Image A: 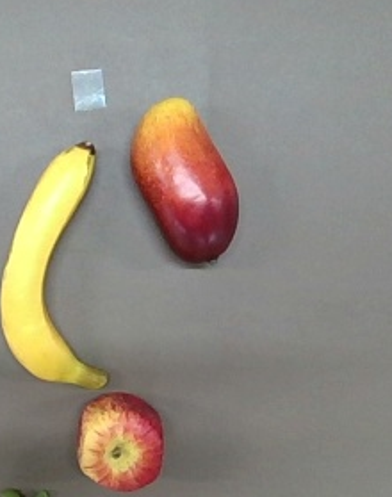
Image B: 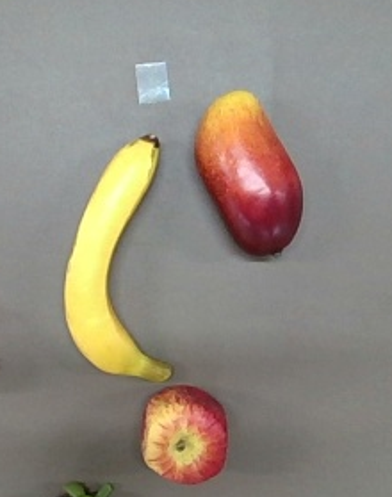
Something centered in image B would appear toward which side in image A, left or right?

Left.

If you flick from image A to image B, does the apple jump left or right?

Right.

